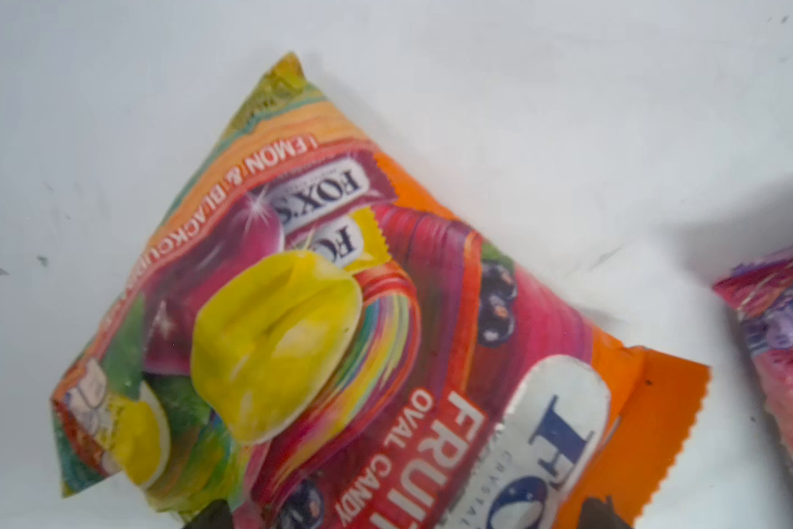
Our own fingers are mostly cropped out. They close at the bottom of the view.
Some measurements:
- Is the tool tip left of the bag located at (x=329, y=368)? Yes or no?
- no
